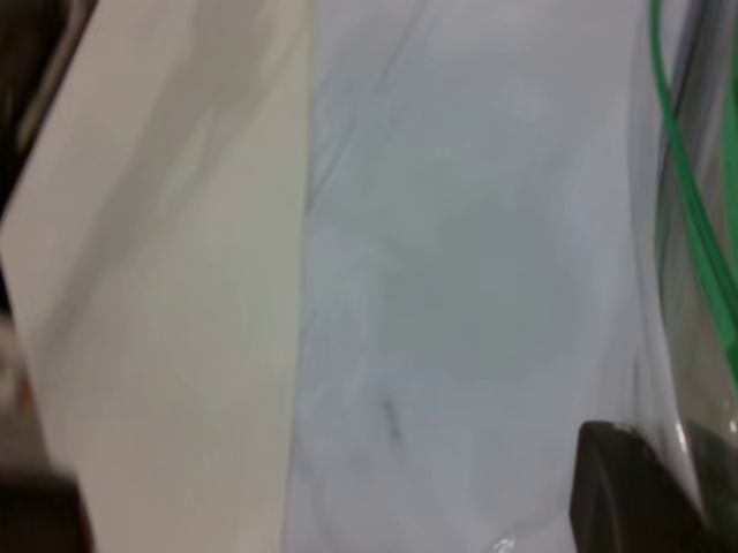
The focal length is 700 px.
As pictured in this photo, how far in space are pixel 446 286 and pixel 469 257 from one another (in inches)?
0.50

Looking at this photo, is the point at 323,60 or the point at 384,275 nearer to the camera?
the point at 384,275

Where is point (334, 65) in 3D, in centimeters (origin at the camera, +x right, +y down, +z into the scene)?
(-1.3, -9.9, 32.0)

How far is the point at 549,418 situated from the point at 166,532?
0.22 metres

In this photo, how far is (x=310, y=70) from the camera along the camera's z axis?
335 millimetres

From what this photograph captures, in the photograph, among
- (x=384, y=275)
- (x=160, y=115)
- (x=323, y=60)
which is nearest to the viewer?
(x=384, y=275)

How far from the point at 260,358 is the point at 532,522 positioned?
23.2 cm

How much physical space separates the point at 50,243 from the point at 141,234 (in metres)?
0.17

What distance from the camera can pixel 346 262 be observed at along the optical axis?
0.28 m

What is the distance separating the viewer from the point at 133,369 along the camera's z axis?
0.42m

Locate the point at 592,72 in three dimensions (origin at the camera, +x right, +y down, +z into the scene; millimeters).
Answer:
(69, -63, 211)

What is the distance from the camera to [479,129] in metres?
0.24

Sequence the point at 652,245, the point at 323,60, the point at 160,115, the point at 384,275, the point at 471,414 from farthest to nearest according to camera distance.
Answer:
the point at 160,115 → the point at 323,60 → the point at 384,275 → the point at 471,414 → the point at 652,245

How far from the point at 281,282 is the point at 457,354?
11.3 centimetres

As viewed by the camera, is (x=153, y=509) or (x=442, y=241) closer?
(x=442, y=241)

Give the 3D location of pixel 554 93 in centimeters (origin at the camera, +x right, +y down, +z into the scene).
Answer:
(6.0, -5.9, 22.0)

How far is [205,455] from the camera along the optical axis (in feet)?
1.08

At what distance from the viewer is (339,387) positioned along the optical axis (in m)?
0.27

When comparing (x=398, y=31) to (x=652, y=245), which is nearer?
(x=652, y=245)

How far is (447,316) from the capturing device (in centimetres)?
23.3

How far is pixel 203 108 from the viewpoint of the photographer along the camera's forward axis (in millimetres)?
417

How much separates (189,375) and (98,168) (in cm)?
24.3

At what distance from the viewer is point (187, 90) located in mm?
440
